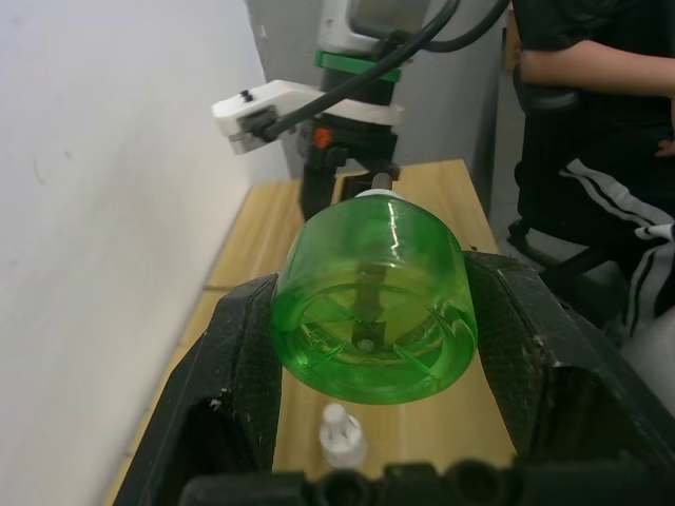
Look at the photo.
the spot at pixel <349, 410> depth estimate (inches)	10.5
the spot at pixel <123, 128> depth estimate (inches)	12.1
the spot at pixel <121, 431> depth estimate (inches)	11.0
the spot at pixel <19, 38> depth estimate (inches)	8.9
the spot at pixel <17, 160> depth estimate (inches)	8.6
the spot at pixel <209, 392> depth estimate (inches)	2.4
